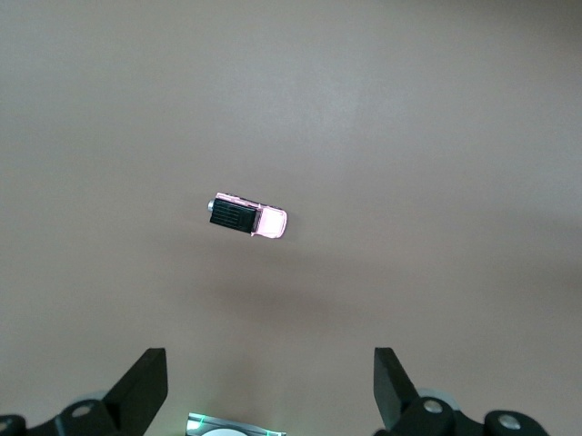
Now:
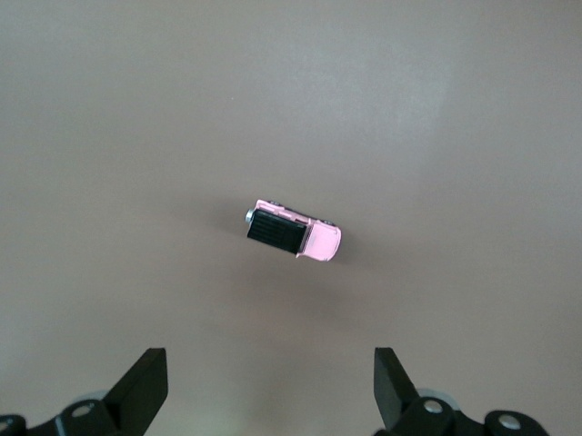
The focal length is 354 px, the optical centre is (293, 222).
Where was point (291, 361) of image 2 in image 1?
[255, 328]
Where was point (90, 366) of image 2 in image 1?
[80, 350]
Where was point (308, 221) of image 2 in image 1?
[258, 206]
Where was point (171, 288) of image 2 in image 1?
[149, 273]
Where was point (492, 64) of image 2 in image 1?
[390, 76]
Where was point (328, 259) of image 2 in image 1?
[278, 236]
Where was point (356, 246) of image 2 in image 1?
[300, 225]
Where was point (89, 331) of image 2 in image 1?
[78, 318]
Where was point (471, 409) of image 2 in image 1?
[406, 354]
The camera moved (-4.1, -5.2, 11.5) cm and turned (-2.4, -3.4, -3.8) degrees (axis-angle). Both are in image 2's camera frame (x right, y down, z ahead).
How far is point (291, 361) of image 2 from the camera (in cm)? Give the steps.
Same point in image 1: (255, 328)
Lens distortion: small
Corrected for the turn = (255, 328) rotated by (2.4, 3.4, 3.8) degrees = (270, 310)
Disparity in y = 310 - 361 = -51 px
Pixels from centre = 310 - 222 = 88 px
Depth = (focal length × move down - pixels from centre × move ahead) / disparity = (354 × (-5.2) - 88 × 11.5) / (-51) = (-1840.8 - 1012) / (-51) = -2852.8 / (-51) = 55.9 cm
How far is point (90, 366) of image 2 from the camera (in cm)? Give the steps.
Same point in image 1: (80, 350)
Lens distortion: small
Corrected for the turn = (80, 350) rotated by (2.4, 3.4, 3.8) degrees = (103, 317)
Disparity in y = 317 - 366 = -49 px
Pixels from centre = 317 - 222 = 95 px
Depth = (focal length × move down - pixels from centre × move ahead) / disparity = (354 × (-5.2) - 95 × 11.5) / (-49) = (-1840.8 - 1092.5) / (-49) = -2933.3 / (-49) = 59.9 cm
